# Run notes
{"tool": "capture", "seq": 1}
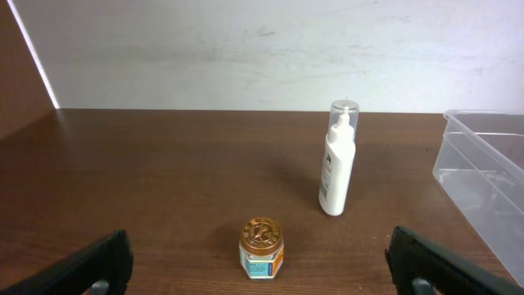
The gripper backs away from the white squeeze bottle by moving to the left.
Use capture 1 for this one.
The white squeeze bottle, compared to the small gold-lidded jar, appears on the right side in the image.
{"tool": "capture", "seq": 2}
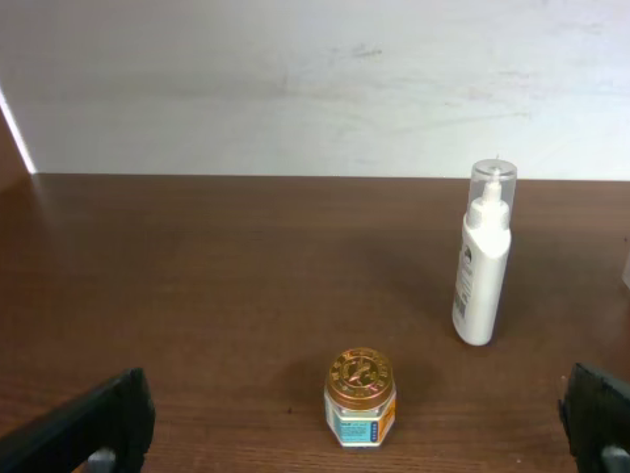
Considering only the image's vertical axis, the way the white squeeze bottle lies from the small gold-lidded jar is up.
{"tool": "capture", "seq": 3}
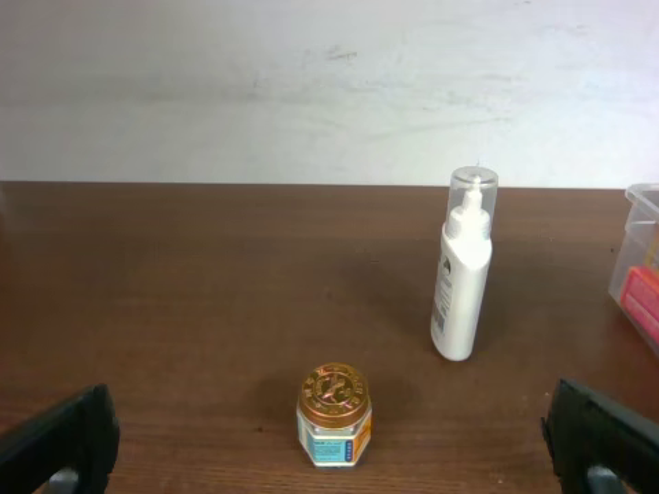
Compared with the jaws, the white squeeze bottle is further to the right in the image.
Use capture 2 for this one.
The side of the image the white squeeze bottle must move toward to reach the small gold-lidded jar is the left.
